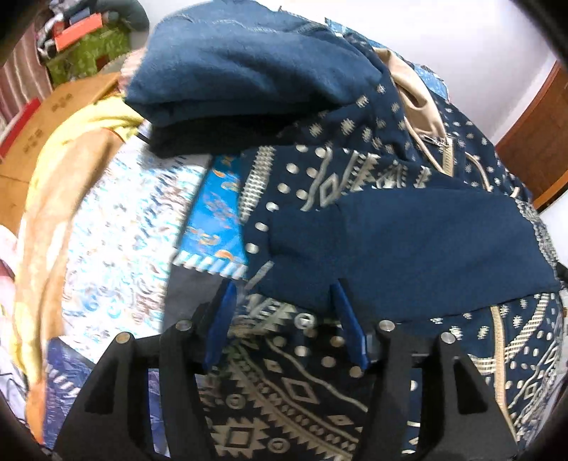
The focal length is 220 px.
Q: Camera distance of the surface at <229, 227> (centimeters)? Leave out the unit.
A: 19
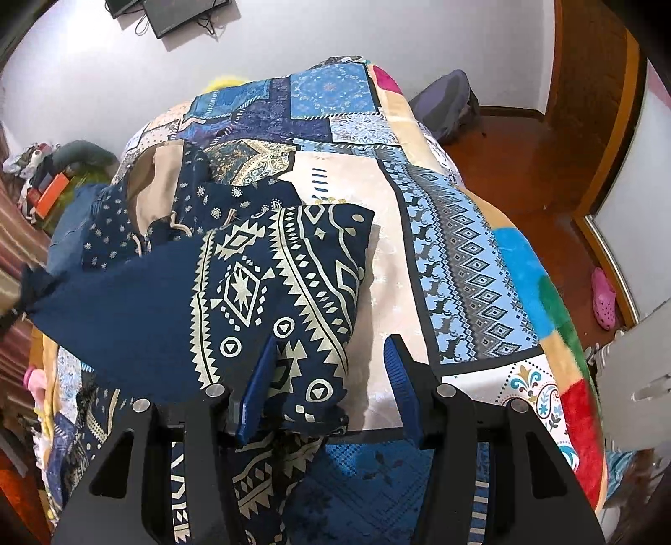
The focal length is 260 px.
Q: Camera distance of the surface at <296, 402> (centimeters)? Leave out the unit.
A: 10
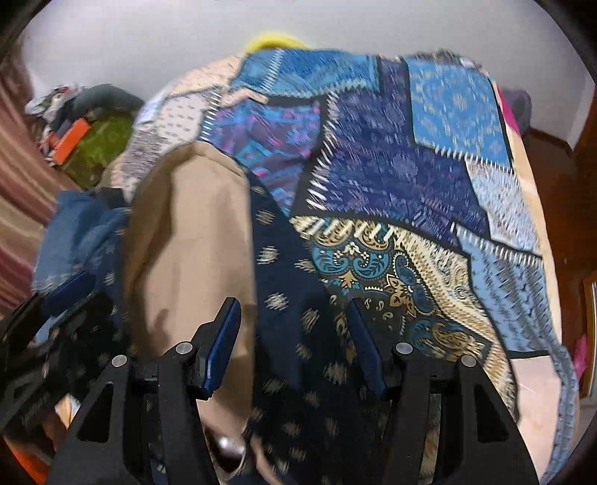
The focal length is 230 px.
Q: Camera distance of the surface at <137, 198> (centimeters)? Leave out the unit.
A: 17
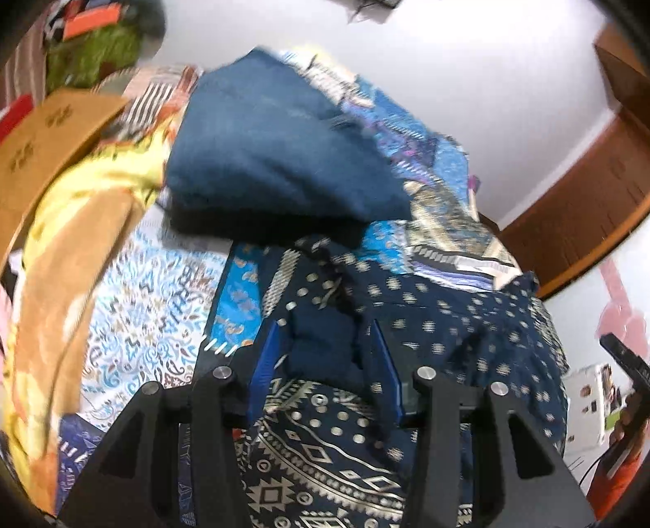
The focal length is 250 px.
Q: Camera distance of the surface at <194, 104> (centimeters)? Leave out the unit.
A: 18
